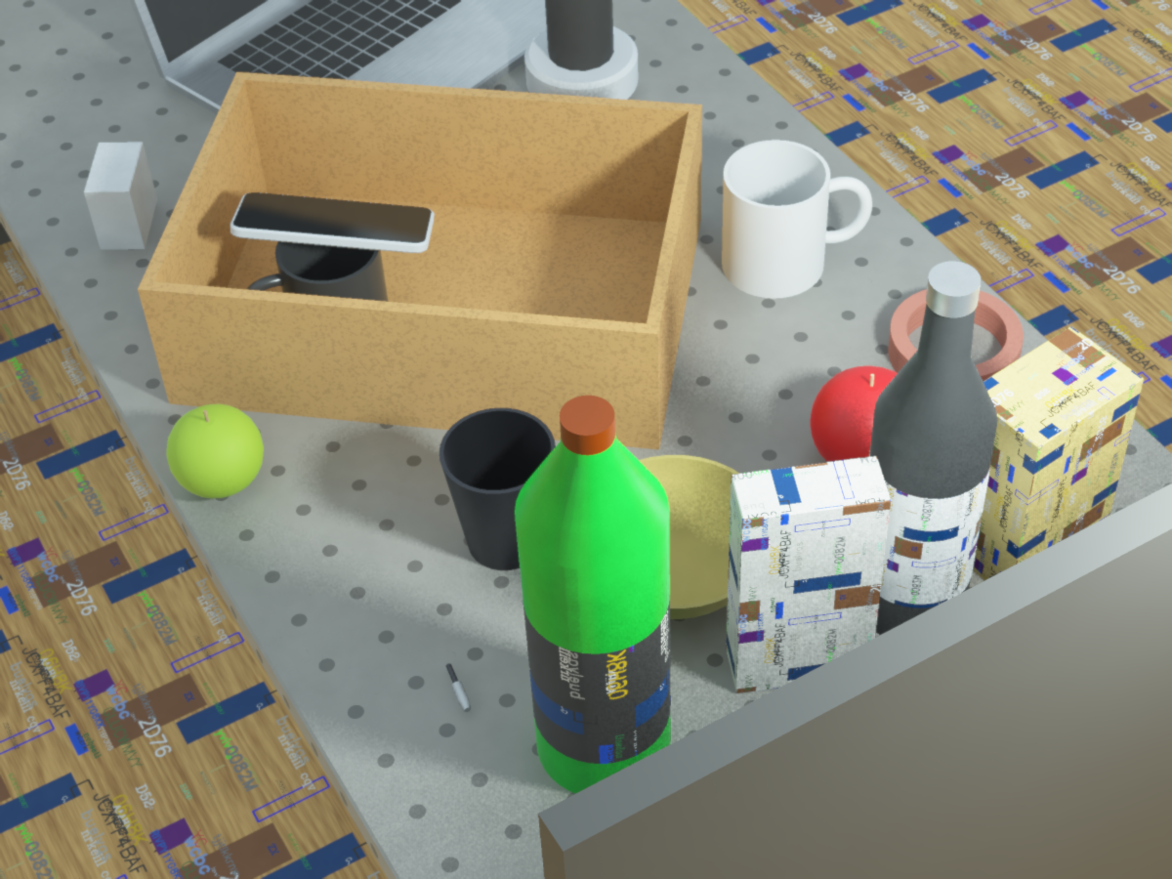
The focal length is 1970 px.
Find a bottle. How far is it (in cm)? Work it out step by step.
Pixel: (934, 454)
Endpoints: (871, 443), (992, 456)
Apparent span = sqrt((992 - 871)^2 + (456 - 443)^2) = 122 px
Physical span: about 7.4 cm
Depth = focal length * physical span / apparent span = 1970 * 7.4 / 122 = 119.5 cm
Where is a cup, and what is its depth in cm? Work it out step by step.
Pixel: (492, 464)
Endpoints: (468, 545), (508, 408)
Apparent span = sqrt((508 - 468)^2 + (545 - 408)^2) = 143 px
Physical span: about 10.0 cm
Depth = focal length * physical span / apparent span = 1970 * 10.0 / 143 = 137.8 cm
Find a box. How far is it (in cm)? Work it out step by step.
Pixel: (120, 195)
Endpoints: (120, 143), (120, 248)
Apparent span = 248 - 143 = 105 px
Physical span: about 8.7 cm
Depth = focal length * physical span / apparent span = 1970 * 8.7 / 105 = 163.2 cm
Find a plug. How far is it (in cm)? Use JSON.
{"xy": [459, 690], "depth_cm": 131.5}
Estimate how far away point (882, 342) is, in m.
1.534
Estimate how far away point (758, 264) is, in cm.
154.9
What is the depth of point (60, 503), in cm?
233.2
